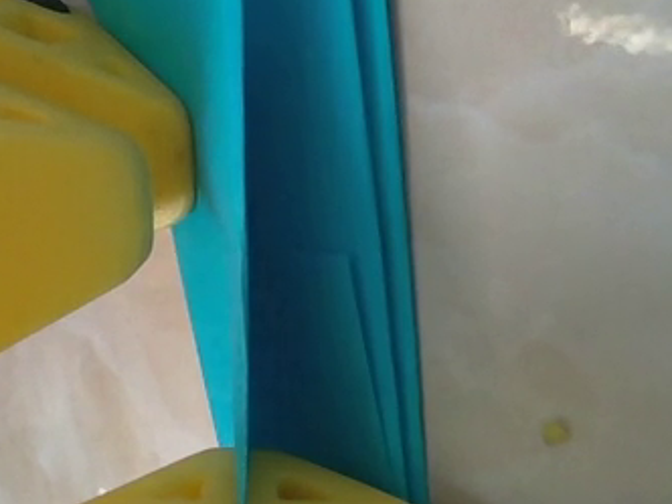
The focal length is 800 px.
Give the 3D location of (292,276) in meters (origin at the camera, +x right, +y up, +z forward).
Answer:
(-0.005, -0.003, 0.092)

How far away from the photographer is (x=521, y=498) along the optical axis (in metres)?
0.076

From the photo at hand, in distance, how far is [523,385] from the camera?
0.075 metres

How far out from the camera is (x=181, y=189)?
0.097 m

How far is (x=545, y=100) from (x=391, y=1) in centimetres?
2.0

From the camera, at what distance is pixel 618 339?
0.222 feet

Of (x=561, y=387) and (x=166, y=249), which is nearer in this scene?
(x=561, y=387)

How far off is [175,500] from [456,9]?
54mm

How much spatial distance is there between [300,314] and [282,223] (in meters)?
0.011

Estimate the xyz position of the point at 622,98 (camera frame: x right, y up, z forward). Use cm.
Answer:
(2.2, 1.2, 6.5)

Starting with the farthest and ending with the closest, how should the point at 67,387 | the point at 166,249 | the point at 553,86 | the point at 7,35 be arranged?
the point at 67,387, the point at 166,249, the point at 7,35, the point at 553,86

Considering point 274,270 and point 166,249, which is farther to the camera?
point 166,249

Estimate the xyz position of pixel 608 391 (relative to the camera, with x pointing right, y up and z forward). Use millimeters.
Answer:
(22, -11, 69)

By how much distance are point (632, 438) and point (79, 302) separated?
0.053 m

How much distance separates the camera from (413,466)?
0.085 meters

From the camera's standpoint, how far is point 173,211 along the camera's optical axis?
0.098 meters

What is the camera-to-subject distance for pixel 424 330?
0.082m

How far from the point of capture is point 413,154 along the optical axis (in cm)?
8.1

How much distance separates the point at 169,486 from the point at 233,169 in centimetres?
3.4

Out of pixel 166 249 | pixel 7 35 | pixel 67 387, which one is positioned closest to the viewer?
pixel 7 35

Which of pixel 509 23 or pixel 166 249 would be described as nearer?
pixel 509 23

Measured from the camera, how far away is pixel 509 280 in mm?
74

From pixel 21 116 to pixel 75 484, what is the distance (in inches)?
3.63
